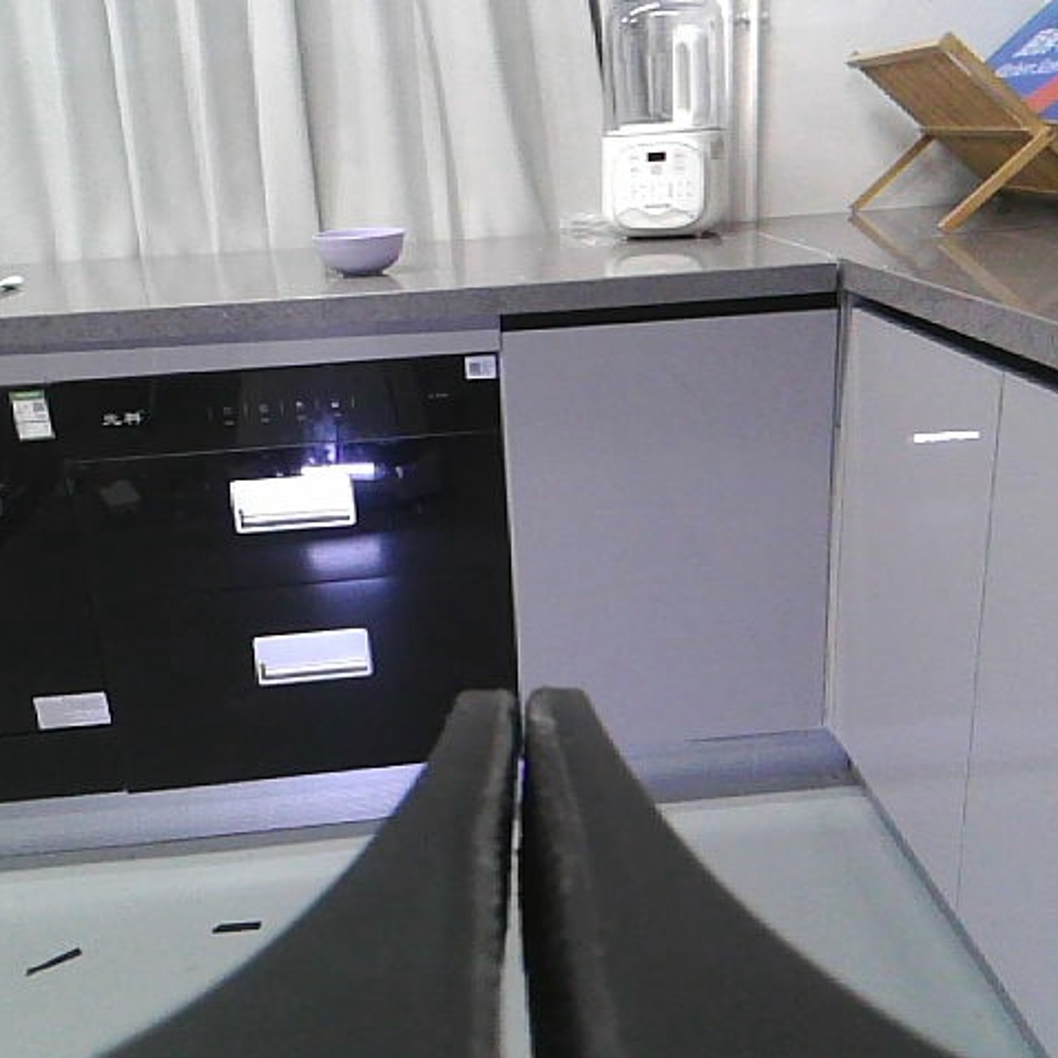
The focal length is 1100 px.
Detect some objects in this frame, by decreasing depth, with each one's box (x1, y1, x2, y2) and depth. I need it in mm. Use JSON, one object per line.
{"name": "white blender", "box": [602, 0, 730, 237], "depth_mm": 1788}
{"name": "small white object", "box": [252, 629, 372, 686], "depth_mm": 1585}
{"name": "small white object", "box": [33, 691, 111, 730], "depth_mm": 1577}
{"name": "small white object", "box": [312, 228, 405, 277], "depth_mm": 1522}
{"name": "small white object", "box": [230, 467, 356, 533], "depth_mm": 1504}
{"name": "small white object", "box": [465, 354, 498, 381], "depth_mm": 1462}
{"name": "small white object", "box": [9, 390, 55, 440], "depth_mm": 1433}

